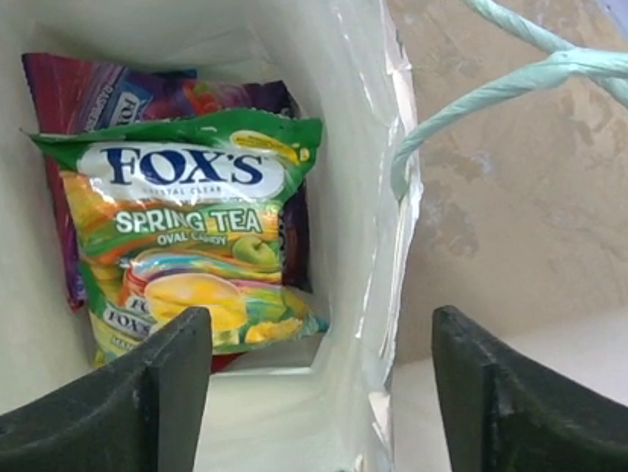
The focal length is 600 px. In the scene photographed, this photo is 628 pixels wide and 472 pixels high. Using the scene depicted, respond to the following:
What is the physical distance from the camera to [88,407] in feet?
0.275

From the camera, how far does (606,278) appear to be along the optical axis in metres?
0.410

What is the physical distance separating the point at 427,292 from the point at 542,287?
82 mm

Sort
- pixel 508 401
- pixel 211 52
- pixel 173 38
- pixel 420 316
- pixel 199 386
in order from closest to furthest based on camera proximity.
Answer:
pixel 508 401
pixel 199 386
pixel 173 38
pixel 211 52
pixel 420 316

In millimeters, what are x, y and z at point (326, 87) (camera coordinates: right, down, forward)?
(6, -64, 257)

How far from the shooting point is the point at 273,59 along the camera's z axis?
13.84 inches

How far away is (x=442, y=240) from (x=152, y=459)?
1.080 feet

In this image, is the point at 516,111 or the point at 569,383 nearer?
the point at 569,383

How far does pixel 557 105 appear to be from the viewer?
418 mm

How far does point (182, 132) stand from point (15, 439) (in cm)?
22.7

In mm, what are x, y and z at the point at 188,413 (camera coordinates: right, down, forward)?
(-26, 36, 121)

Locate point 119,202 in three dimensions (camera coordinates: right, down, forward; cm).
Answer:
(-9.0, -1.5, 27.7)

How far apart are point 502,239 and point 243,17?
8.72 inches

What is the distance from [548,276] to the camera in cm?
40.6

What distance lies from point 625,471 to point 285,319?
256mm

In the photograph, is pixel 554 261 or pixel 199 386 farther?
pixel 554 261

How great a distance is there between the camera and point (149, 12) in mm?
303

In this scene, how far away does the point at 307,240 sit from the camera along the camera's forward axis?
0.334 m

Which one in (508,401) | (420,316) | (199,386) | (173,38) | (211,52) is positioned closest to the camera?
(508,401)

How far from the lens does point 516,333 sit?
1.309ft

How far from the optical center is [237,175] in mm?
281

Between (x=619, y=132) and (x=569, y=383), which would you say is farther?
(x=619, y=132)

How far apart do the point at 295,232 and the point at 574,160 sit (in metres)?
0.224
